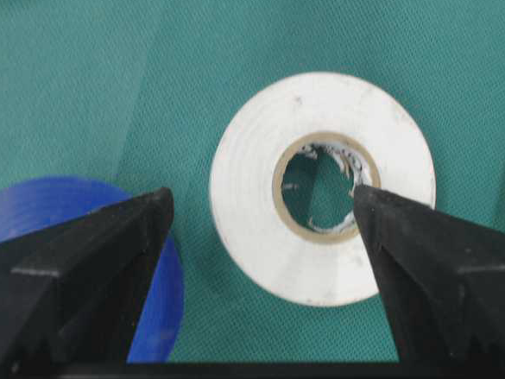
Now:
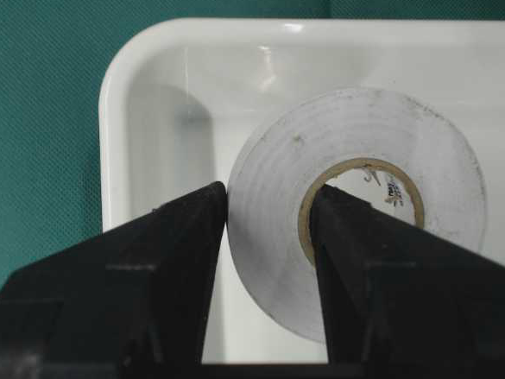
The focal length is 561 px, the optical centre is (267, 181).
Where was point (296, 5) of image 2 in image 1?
out of view
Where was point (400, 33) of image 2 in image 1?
out of view
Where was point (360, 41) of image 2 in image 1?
out of view
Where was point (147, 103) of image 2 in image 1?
out of view
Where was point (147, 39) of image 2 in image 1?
out of view
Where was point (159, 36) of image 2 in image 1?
out of view
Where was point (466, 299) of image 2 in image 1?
on the gripper
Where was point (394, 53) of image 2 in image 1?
out of view
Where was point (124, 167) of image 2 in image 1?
out of view
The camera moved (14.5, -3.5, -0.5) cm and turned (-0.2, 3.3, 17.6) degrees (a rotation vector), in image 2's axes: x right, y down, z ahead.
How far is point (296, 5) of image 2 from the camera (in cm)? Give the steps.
Match in image 1: out of view, so can't triangulate
Depth ≈ 25.0 cm
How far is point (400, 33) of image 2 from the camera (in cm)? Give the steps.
Match in image 1: out of view, so can't triangulate
Depth ≈ 21.2 cm
